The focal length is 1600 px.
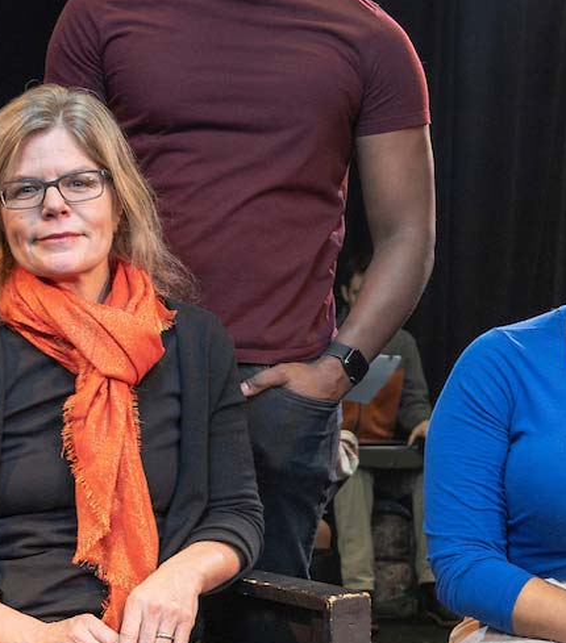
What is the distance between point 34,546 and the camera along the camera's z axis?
1757 mm

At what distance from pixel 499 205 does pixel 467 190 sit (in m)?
0.16

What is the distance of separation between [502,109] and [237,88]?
458 centimetres

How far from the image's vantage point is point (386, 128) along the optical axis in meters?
2.22

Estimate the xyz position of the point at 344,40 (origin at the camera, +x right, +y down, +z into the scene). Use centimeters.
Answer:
(8, -38, 218)

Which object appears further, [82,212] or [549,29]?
[549,29]

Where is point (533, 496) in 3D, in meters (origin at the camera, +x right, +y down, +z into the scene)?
(0.29, 0.20, 1.85)

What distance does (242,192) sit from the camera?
6.90 feet

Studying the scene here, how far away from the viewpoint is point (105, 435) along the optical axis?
5.74ft

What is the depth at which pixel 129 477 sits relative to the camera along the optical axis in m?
1.76

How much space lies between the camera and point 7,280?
74.0 inches

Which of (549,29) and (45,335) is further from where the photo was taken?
(549,29)

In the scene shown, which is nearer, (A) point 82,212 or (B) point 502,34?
(A) point 82,212

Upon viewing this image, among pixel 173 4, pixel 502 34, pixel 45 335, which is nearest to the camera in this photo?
pixel 45 335

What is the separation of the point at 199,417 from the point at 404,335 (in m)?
3.96

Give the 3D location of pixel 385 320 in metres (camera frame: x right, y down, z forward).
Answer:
(0.14, 0.00, 2.19)

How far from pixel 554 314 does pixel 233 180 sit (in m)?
0.46

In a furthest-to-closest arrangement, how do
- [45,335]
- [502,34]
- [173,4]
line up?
[502,34] > [173,4] > [45,335]

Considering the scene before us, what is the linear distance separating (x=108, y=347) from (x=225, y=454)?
21cm

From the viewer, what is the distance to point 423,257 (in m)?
2.26

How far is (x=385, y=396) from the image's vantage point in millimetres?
5626

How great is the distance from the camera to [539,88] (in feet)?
21.7

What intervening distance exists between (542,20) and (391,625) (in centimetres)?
269
